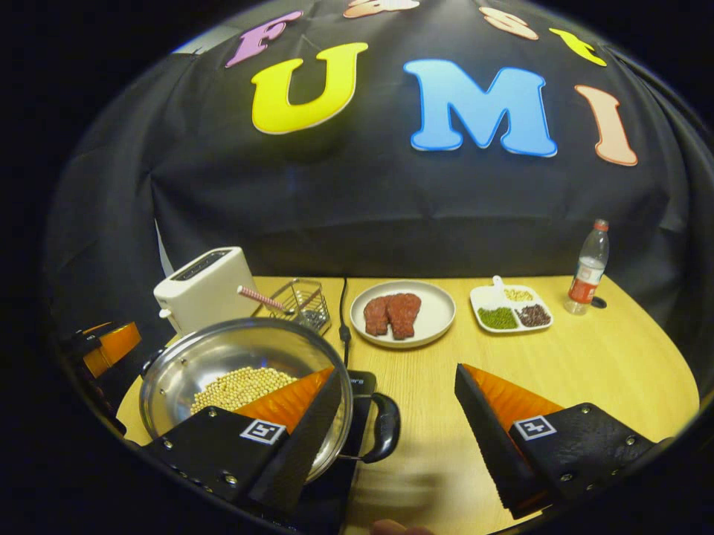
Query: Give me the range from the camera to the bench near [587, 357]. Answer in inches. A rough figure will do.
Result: Approximately 9 in
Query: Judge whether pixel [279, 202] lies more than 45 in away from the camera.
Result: Nope
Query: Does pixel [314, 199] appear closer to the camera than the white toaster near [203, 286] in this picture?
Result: Nope
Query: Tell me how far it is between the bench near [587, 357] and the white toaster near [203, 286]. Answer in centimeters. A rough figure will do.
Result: Approximately 71 cm
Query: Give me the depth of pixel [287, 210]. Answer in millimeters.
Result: Approximately 573 mm
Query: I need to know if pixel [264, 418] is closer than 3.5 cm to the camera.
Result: Nope
